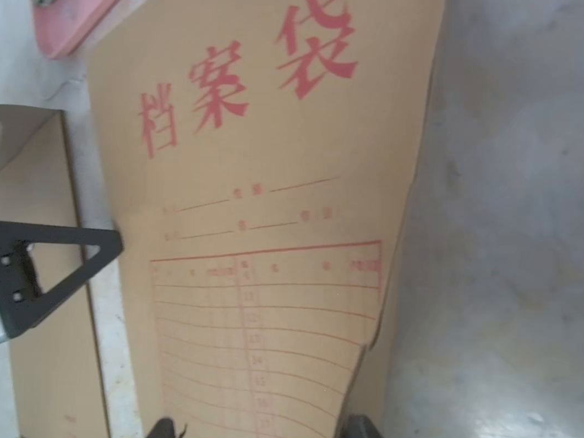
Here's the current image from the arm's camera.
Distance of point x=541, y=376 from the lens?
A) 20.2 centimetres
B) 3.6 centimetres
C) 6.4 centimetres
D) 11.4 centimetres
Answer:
D
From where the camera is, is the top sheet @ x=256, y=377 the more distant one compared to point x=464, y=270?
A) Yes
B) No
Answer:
A
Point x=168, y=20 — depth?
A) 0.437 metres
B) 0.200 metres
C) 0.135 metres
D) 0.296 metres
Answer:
B
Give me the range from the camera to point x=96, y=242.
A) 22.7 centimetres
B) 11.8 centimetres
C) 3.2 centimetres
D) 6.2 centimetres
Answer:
A
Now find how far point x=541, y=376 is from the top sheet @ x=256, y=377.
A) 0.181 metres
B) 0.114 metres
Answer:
B
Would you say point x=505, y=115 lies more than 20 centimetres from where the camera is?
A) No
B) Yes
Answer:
A
